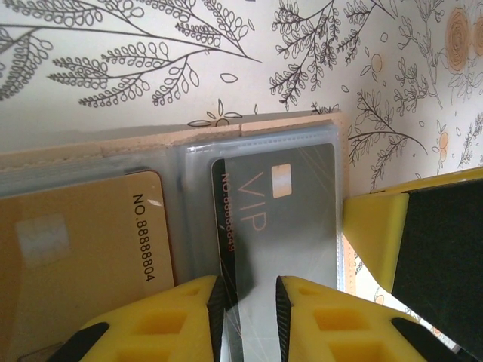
Prompt: How much approach distance remains between the fingertips and the grey card at (279, 196)? Use cm.
Response: 1.9 centimeters.

Prompt: Does the grey card at (279, 196) appear on the right-hand side relative to the gripper? (Y/N)
Response: Y.

Prompt: Tell me the distance from the viewpoint to the orange-tan card at (76, 241). Use cm.
Response: 6.7 centimeters.

